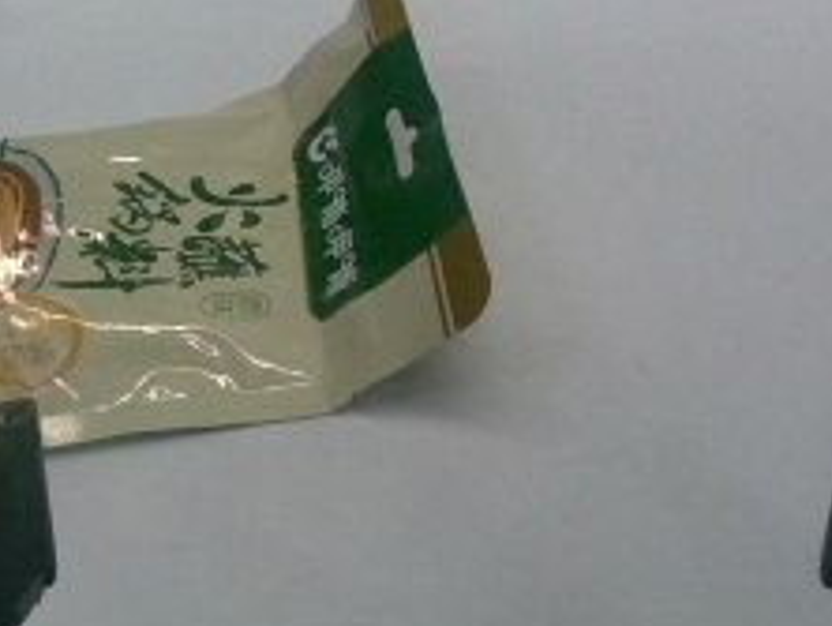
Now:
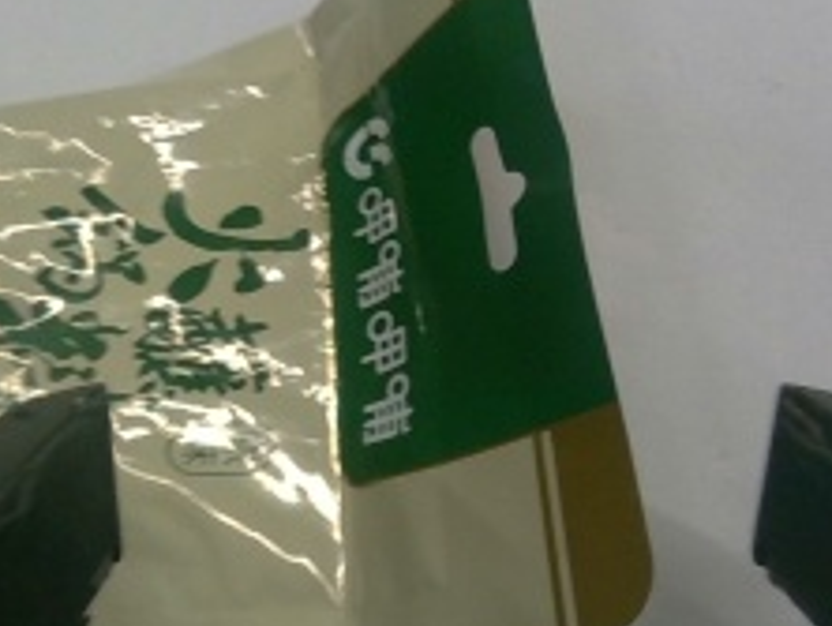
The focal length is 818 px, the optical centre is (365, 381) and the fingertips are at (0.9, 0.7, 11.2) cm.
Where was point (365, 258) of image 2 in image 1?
[324, 202]
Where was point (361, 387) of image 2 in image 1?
[323, 268]
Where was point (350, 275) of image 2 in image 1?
[314, 212]
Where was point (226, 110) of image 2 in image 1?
[230, 132]
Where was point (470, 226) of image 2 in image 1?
[386, 162]
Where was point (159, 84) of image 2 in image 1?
[186, 118]
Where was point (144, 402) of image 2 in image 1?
[183, 284]
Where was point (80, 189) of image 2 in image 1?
[137, 173]
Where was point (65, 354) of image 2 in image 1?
[130, 261]
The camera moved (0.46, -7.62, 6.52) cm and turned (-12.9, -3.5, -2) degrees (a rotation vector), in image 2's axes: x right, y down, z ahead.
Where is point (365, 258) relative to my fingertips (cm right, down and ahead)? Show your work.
Same point in image 1: (324, 202)
Lens distortion: small
With the camera's turn undone = (324, 202) rotated by (12.9, 3.5, 2) degrees = (383, -5)
Parallax in y = -5 − 258 = -263 px
Pixels from centre = -5 − 381 = -386 px
Depth = (focal length × move down − pixels from centre × move ahead) / parallax = (818 × (-7.62) − (-386) × 6.52) / (-263) = (-6233.16 − (-2516.72)) / (-263) = -3716.44 / (-263) = 14.1 cm
Right of the camera = (x − centre x) × depth / focal length = (365 − 365) × 14.1 / 818 = 0.0 cm
Down from the camera = (y − centre y) × depth / focal length = (258 − 381) × 14.1 / 818 = -2.1 cm
From the fingertips = (right, down, depth) − fingertips = (0.0, -2.1, 14.1) − (0.9, 0.7, 11.2) = (-0.9, -2.8, 2.9) cm
If I closed now, would that point be between the fingertips? no
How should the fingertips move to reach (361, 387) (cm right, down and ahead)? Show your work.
Same point in image 1: (323, 268)
Lens distortion: small
With the camera's turn undone = (323, 268) rotated by (12.9, 3.5, 2) degrees = (380, 70)
Parallax in y = 70 − 387 = -317 px
Pixels from centre = 70 − 381 = -311 px
Depth = (focal length × move down − pixels from centre × move ahead) / parallax = (818 × (-7.62) − (-311) × 6.52) / (-317) = (-6233.16 − (-2027.72)) / (-317) = -4205.44 / (-317) = 13.3 cm
Right of the camera = (x − centre x) × depth / focal length = (361 − 365) × 13.3 / 818 = -0.1 cm
Down from the camera = (y − centre y) × depth / focal length = (387 − 381) × 13.3 / 818 = 0.1 cm
From the fingertips = (right, down, depth) − fingertips = (-0.1, 0.1, 13.3) − (0.9, 0.7, 11.2) = (-1.0, -0.6, 2.1) cm
If I closed now, would that point be between the fingertips? no
